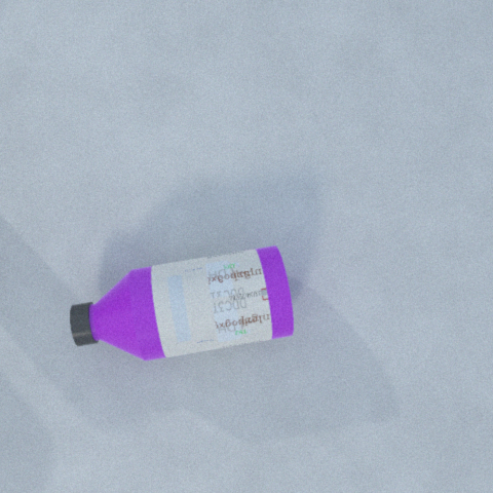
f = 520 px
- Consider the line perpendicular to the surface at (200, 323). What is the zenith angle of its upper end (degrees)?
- 20 degrees.
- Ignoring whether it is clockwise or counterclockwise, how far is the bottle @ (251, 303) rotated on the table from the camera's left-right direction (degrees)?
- 10 degrees.
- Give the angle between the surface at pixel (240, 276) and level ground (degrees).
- 26 degrees.
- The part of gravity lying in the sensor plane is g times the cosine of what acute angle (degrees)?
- 84 degrees.
